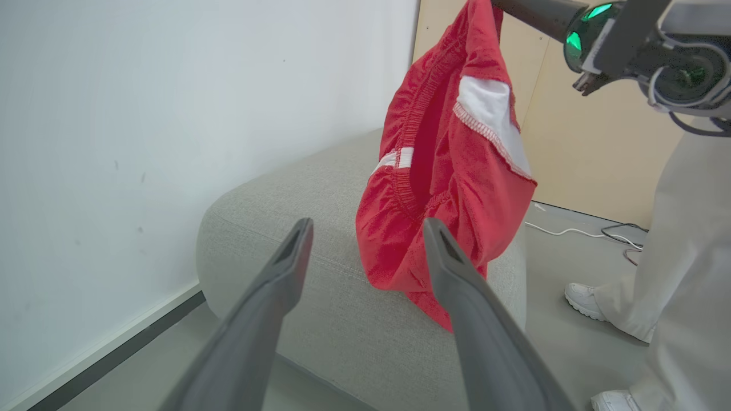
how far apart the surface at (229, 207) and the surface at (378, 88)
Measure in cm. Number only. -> 99.9
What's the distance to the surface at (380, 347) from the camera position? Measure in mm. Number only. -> 365
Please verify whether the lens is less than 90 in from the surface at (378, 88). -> Yes.
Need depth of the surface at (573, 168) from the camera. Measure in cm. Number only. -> 116.0
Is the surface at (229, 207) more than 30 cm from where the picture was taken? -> Yes.
